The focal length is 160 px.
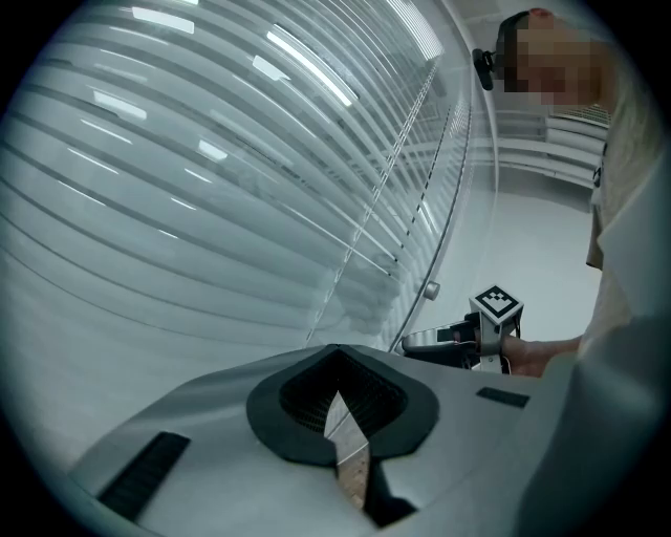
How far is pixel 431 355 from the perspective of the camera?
7.32 inches

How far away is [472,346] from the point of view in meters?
0.159

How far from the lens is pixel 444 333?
7.51 inches
